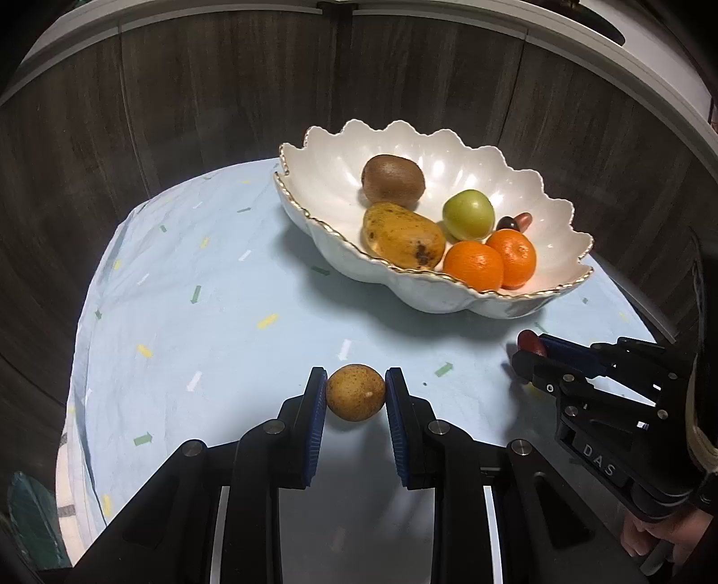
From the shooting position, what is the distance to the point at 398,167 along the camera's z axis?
0.734 feet

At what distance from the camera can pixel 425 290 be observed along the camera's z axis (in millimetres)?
128

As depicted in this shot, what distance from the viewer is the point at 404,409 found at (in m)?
0.09

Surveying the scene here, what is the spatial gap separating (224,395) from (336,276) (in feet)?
0.38

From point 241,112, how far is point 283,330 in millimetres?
430

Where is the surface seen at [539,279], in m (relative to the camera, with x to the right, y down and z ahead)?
(0.152, -0.021, 0.190)

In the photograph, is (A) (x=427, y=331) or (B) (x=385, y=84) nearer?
(A) (x=427, y=331)

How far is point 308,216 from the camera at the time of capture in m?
0.15

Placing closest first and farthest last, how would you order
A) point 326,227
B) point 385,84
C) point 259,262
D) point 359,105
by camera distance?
point 326,227, point 259,262, point 385,84, point 359,105

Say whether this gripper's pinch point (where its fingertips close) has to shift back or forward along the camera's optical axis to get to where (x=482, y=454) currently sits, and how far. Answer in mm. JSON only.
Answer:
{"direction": "back", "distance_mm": 65}

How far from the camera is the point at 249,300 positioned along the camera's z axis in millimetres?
183

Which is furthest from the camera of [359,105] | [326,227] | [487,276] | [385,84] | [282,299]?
[359,105]

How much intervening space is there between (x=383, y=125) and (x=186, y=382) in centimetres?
57.0

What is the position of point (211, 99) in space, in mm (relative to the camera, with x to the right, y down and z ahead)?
(-230, -326, 303)

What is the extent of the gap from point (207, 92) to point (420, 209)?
0.38 meters

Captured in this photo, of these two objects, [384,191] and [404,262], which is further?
[384,191]

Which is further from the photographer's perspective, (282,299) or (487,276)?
(282,299)

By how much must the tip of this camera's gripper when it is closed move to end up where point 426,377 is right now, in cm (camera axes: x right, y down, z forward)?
(4.4, 0.9, 2.9)

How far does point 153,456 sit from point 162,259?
16.5cm

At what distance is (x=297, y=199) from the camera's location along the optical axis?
0.609 ft

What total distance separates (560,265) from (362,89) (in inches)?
20.53

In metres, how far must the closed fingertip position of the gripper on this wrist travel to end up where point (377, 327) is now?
0.06

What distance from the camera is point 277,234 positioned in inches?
9.06

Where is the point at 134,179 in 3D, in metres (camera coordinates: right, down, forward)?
(-0.327, -0.186, 0.280)

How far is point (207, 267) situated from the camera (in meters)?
0.20

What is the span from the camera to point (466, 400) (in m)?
0.15

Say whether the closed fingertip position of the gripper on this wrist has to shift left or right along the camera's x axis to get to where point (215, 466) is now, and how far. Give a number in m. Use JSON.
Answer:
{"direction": "left", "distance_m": 0.040}
